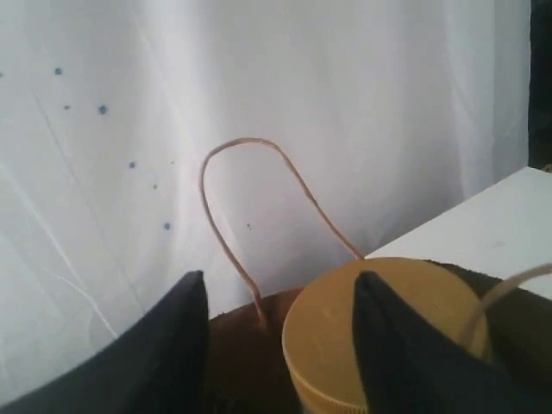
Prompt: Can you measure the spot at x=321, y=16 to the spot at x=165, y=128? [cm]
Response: ~26.3 cm

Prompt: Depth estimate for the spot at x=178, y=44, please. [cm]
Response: ~52.2 cm

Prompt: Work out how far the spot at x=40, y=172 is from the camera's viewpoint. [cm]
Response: ~53.6 cm

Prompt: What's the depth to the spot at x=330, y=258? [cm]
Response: ~76.9 cm

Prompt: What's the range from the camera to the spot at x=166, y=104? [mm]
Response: ~553 mm

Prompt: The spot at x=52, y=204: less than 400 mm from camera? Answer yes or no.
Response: No

